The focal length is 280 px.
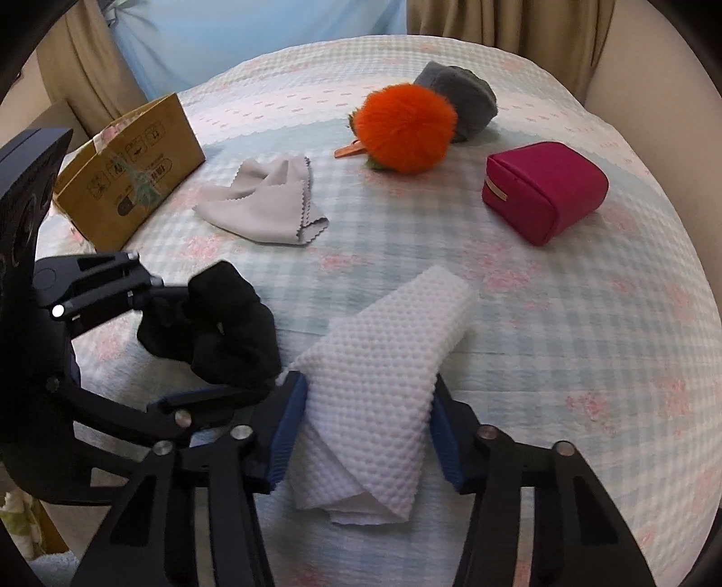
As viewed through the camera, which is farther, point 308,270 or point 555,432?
point 308,270

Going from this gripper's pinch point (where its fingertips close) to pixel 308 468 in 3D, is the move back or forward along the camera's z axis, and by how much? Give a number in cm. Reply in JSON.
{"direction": "back", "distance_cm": 3.2}

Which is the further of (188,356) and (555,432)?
(188,356)

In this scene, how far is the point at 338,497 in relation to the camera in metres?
0.088

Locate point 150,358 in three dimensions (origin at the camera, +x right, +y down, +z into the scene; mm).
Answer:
(-137, 34, 138)

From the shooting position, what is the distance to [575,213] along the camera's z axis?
0.130 m

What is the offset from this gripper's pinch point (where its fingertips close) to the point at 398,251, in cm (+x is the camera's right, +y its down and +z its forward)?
(2.0, -6.7, 2.6)

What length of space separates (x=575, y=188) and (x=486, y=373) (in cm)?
13.3

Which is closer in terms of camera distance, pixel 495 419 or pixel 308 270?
pixel 495 419

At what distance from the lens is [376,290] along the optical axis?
14.5 cm

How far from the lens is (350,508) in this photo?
89mm

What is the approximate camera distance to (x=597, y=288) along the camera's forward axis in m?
0.129

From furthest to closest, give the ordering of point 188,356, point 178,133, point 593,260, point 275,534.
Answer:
1. point 178,133
2. point 593,260
3. point 188,356
4. point 275,534

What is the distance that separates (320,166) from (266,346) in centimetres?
16.1

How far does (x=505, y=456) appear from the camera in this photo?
63 mm

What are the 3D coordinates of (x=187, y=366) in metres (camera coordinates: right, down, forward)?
(-0.100, 0.035, 0.133)

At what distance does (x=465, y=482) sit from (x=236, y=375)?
9.9 cm

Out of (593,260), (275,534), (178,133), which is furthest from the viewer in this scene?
(178,133)

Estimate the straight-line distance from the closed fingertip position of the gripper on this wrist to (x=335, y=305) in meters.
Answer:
0.041

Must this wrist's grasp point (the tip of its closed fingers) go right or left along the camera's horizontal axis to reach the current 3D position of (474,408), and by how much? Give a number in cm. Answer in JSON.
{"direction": "right", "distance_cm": 4.9}

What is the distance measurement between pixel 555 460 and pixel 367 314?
0.095 metres

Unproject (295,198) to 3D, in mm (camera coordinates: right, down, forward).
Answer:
(-46, -73, 178)

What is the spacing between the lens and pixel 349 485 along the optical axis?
0.089m

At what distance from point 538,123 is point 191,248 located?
39.8cm

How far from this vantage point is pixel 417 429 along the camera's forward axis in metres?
0.093

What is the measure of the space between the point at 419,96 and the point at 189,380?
0.231m

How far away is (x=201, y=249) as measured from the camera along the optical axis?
17.8 cm
